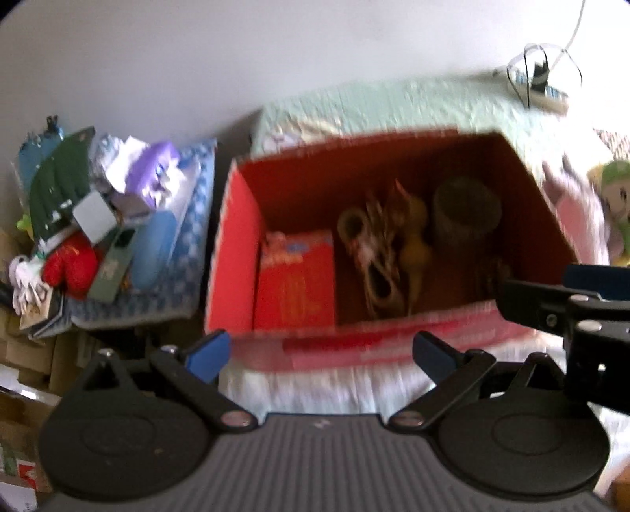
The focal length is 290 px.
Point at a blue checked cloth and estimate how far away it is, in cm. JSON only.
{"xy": [173, 297], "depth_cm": 37.3}
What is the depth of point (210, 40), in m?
0.397
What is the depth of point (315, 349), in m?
0.212
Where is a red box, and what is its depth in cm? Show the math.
Pixel: (296, 274)
Edge pixels: (257, 280), (333, 279)
Span in pixels = √((333 - 257)² + (280 - 279)²) = 76 px
Physical span ≈ 7.6 cm
Distance = focal length · physical span / span in pixels = 290 · 7.6 / 76 = 29.0 cm
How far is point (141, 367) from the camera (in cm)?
8.1
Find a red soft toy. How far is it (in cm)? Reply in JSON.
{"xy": [73, 264], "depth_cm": 37.0}
